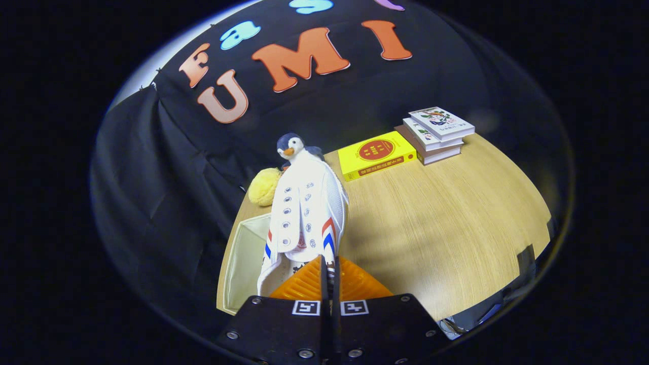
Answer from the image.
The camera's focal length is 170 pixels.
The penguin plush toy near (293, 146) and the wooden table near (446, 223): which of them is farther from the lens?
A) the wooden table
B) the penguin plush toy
B
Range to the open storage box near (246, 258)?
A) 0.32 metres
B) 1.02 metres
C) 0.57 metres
A
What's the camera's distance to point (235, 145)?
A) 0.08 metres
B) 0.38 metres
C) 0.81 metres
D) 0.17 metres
C
